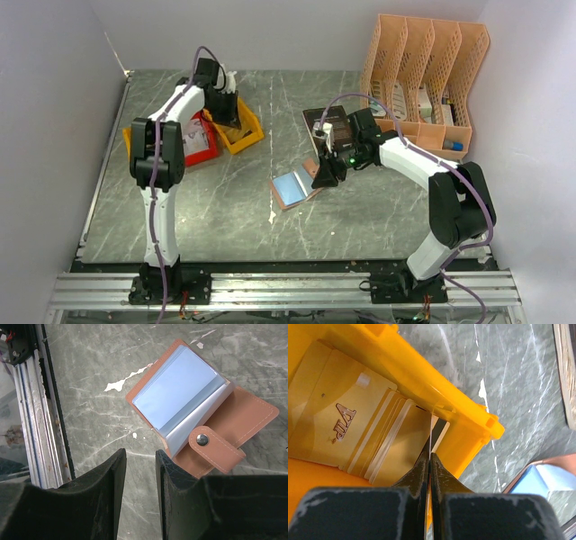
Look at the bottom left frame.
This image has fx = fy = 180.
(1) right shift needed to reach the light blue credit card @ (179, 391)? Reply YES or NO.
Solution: YES
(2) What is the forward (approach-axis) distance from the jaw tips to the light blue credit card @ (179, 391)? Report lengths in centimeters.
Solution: about 8.8 centimeters
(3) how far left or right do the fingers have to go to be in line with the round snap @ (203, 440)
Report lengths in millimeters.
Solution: right: 47 millimeters
